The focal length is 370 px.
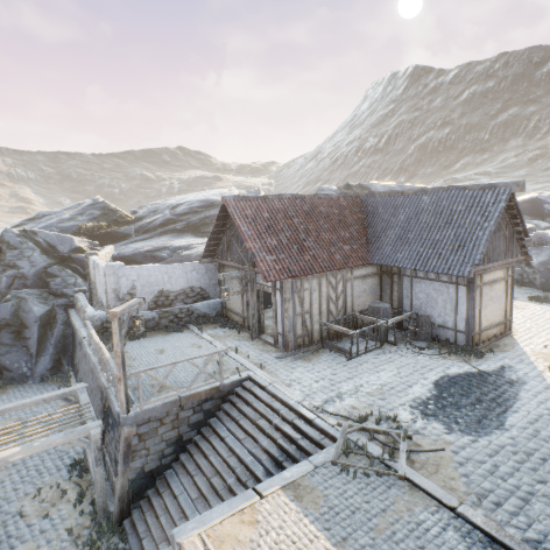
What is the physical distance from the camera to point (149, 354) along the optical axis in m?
14.9

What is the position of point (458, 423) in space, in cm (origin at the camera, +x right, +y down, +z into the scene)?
(464, 373, 968)

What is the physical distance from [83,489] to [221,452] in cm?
524

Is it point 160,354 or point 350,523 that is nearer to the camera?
point 350,523

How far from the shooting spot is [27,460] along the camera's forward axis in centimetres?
1416

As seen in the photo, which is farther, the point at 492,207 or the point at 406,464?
the point at 492,207

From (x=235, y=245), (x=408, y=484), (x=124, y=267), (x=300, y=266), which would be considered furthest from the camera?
(x=124, y=267)

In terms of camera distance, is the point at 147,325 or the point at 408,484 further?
the point at 147,325

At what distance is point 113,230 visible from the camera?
3032 cm

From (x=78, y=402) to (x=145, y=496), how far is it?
151 inches

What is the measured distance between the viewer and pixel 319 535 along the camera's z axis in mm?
6772

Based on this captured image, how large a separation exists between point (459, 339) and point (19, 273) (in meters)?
23.6

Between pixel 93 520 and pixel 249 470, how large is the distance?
5.26 metres

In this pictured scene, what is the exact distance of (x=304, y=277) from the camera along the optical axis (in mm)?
14289

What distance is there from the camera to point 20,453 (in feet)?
31.8

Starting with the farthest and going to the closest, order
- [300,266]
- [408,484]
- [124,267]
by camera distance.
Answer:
[124,267] > [300,266] > [408,484]

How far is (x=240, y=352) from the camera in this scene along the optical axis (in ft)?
48.3

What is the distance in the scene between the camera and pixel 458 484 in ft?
25.3

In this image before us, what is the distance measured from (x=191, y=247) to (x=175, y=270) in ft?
20.5

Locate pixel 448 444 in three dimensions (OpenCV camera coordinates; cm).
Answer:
(401, 390, 891)

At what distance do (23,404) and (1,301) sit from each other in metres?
12.9

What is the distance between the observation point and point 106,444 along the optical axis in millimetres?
12947

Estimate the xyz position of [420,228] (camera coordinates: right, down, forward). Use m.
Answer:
(5.94, -1.91, 15.14)
